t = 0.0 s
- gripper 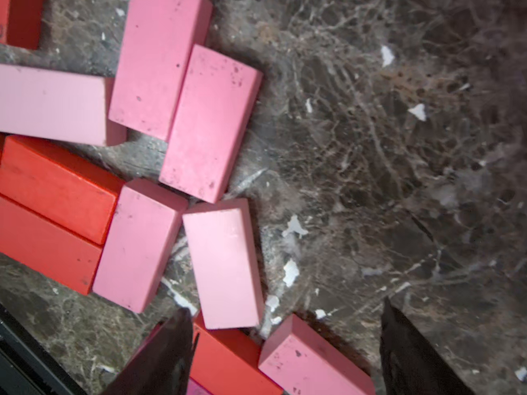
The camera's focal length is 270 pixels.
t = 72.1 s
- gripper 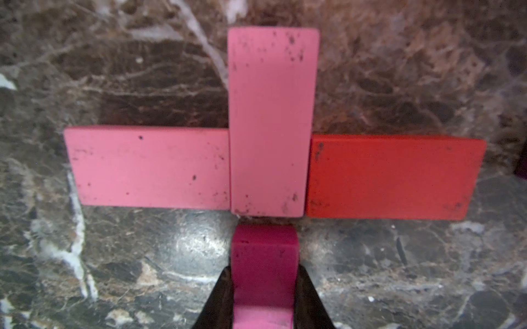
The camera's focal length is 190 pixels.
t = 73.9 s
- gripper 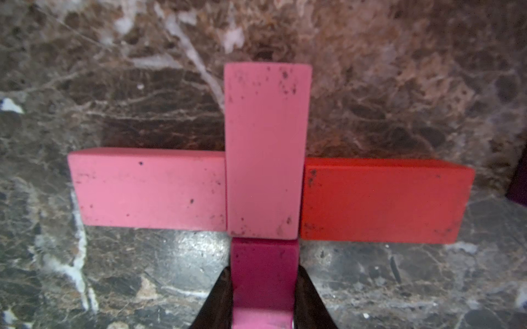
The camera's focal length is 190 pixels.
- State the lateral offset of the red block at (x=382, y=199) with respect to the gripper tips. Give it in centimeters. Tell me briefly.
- Just about 4.5cm to the right.
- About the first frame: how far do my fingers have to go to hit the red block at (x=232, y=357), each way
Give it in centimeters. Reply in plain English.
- To get to the red block at (x=232, y=357): 2.9cm to the left, 6.1cm down and 2.4cm forward.
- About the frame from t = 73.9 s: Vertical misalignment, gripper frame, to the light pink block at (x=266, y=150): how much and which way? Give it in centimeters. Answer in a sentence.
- Nudge it 6.4cm up.
